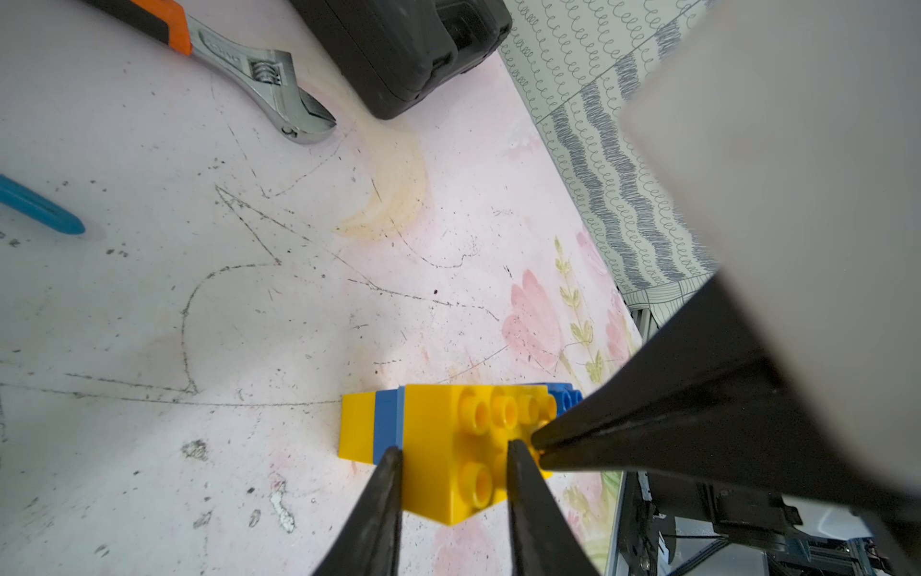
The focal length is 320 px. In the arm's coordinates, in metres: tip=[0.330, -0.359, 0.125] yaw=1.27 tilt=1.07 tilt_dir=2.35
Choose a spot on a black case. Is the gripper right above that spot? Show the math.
Black case: at (398, 44)
Going straight down, the gripper lands at: (454, 463)
Error right in the picture: about -0.006 m
Error up in the picture: about 0.238 m
Picture right, in the arm's axes = (cos(yaw), sin(yaw)) = (cos(1.27), sin(1.27)) = (0.296, 0.955)
Picture up, in the arm's axes = (-sin(yaw), cos(yaw)) = (-0.955, 0.296)
Move = error right * picture right + error up * picture up = -0.006 * (0.296, 0.955) + 0.238 * (-0.955, 0.296) = (-0.229, 0.065) m
Goal = tip + move = (0.330, -0.359) + (-0.229, 0.065) = (0.101, -0.294) m
Length of the move = sqrt((-0.229)^2 + 0.065^2) = 0.238 m
Lined up (within 0.02 m)? 0.238 >= 0.02, so no
